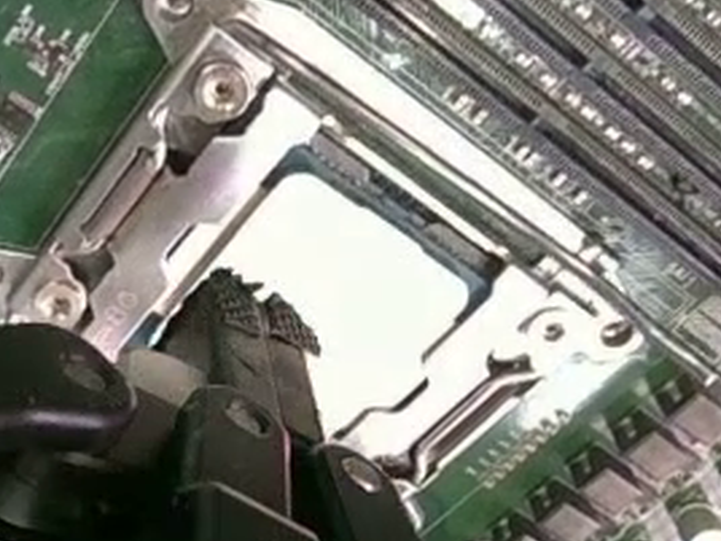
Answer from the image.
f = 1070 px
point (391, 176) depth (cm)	17
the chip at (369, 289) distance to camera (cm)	18
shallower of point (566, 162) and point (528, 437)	point (566, 162)
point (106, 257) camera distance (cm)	17
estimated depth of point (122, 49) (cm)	16
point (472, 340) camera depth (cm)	19
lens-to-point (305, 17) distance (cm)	16
